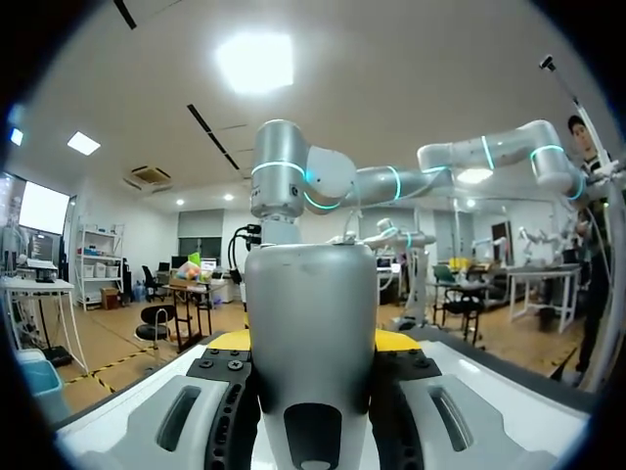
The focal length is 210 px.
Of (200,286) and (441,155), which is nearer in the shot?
(441,155)

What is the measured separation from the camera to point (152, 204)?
4.03 m

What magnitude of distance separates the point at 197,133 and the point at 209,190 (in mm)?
1992

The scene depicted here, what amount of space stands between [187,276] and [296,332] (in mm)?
2115

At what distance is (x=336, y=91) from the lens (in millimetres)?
1677

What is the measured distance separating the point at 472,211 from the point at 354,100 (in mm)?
4329

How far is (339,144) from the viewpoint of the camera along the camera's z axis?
270.6 centimetres

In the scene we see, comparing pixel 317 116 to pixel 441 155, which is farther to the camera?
pixel 317 116

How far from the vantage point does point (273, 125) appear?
340 millimetres

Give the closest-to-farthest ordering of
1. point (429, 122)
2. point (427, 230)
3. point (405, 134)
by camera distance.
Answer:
1. point (429, 122)
2. point (405, 134)
3. point (427, 230)

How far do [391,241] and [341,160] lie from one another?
42.59 inches

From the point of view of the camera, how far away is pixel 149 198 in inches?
145.94

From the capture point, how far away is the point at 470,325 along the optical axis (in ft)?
6.71

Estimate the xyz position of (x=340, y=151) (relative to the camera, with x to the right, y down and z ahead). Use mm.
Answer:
(345, -1362, 2879)

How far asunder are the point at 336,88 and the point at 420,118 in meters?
1.09

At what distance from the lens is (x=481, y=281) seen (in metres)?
1.56

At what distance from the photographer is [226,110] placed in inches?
70.56

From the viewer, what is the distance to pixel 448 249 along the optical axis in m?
5.00

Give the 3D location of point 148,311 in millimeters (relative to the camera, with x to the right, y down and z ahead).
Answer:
(-1171, 480, 1012)

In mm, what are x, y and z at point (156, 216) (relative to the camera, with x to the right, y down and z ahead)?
(-4205, -666, 4194)

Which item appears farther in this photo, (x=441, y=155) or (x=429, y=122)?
(x=429, y=122)

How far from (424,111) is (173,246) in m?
6.29

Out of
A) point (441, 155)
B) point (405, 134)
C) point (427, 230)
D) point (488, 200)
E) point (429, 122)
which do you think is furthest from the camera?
point (427, 230)
